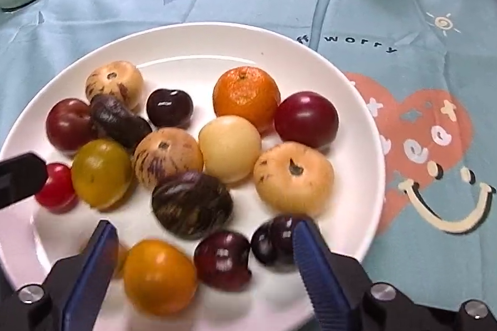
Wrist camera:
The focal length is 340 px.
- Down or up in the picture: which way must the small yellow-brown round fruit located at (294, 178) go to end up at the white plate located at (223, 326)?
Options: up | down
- down
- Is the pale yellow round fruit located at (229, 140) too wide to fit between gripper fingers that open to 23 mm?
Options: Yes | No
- Yes
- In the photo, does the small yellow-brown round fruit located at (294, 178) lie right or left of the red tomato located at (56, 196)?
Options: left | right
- right
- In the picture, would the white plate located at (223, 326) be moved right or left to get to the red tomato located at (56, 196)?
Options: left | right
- left
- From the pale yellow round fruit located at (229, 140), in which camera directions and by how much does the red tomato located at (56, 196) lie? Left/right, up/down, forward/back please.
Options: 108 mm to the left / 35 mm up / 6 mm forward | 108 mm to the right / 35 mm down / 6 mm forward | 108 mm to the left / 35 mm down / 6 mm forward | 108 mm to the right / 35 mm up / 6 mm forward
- 108 mm to the left / 35 mm down / 6 mm forward
